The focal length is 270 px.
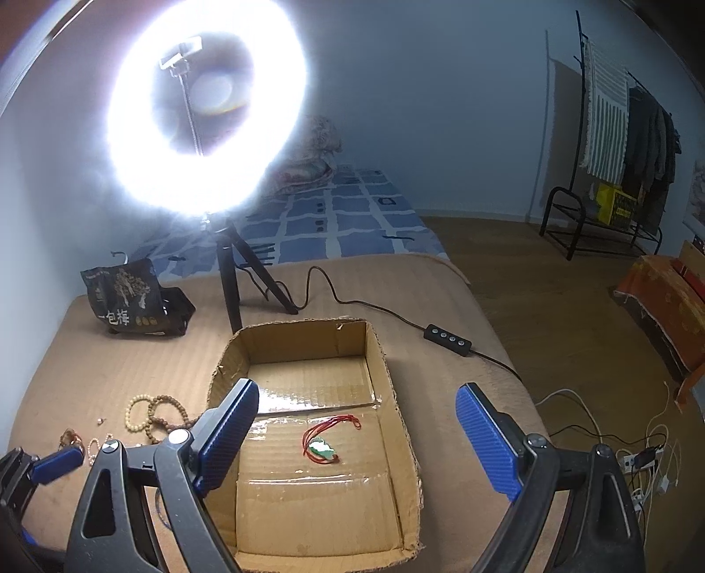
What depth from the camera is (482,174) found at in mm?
1479

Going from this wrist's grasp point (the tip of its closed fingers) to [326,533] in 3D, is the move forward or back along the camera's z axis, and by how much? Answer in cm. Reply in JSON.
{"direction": "forward", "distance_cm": 5.0}

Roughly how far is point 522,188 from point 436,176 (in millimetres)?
676

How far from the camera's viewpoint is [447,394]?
303mm

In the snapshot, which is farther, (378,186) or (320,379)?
(378,186)

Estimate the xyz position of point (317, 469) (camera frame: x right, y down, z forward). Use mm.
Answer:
(-37, 161, 233)

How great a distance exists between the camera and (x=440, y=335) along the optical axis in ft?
1.20

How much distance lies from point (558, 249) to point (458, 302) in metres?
1.49

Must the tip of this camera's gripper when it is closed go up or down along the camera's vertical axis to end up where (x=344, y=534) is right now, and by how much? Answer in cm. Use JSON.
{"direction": "down", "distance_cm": 16.6}

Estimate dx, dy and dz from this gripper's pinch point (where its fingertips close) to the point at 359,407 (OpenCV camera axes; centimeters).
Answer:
(0.4, 7.6, 16.0)

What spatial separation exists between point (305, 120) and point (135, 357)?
37.30 inches

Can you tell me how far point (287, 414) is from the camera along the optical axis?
0.28 meters

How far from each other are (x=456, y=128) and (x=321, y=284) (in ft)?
4.79

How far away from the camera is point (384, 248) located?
24.13 inches

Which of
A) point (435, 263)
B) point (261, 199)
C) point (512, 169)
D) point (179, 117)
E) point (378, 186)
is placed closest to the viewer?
point (179, 117)

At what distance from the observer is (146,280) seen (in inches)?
12.92

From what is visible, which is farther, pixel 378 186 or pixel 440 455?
pixel 378 186

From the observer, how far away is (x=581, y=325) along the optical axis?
840 mm

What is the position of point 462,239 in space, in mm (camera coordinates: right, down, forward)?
(604, -378, 1409)

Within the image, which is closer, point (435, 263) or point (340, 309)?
point (340, 309)

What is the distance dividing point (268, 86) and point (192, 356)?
0.37 m

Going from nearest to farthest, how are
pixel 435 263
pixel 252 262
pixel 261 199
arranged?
pixel 252 262 < pixel 435 263 < pixel 261 199

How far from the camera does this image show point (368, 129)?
4.258ft

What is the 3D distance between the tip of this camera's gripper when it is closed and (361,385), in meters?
0.19

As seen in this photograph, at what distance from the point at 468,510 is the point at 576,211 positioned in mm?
1849

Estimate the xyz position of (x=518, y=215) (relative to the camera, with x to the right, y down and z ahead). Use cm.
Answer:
(120.0, -66.8, 165.1)

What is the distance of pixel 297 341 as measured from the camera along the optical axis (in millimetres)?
327
